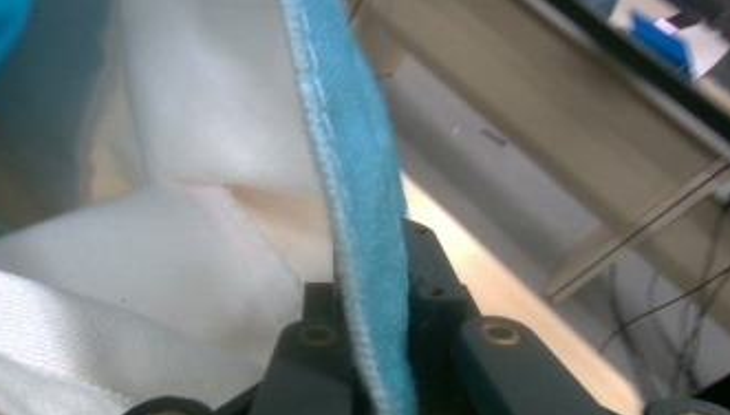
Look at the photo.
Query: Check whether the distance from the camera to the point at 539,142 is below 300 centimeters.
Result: yep
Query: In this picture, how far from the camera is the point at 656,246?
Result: Around 150.9 centimeters.
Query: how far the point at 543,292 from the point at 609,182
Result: Roughly 49.8 centimeters in a straight line.
